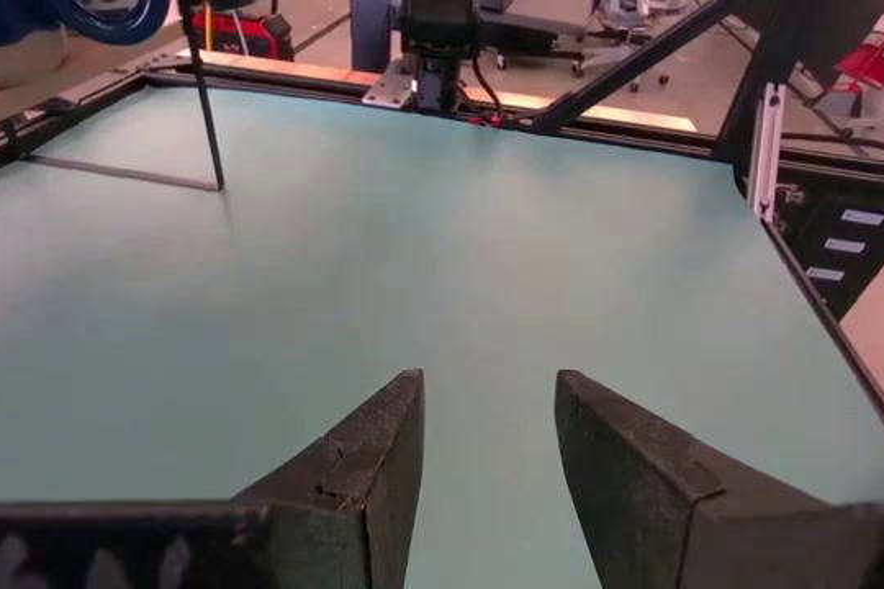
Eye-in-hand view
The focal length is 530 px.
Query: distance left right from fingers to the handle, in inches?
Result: Probably 6.7 in left.
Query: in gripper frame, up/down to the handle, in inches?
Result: You need 3.7 in up.
